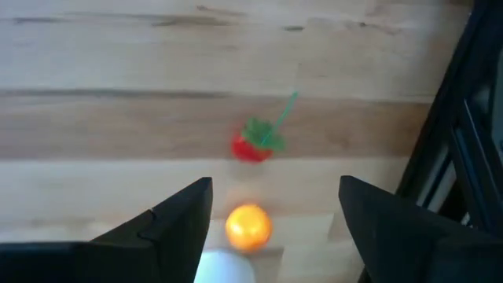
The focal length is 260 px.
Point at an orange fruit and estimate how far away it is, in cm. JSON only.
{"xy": [248, 224], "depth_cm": 17.1}
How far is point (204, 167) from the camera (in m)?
0.174
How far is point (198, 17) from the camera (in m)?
0.131
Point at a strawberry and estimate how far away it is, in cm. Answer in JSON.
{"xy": [257, 141], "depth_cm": 16.8}
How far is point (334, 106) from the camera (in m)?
0.169
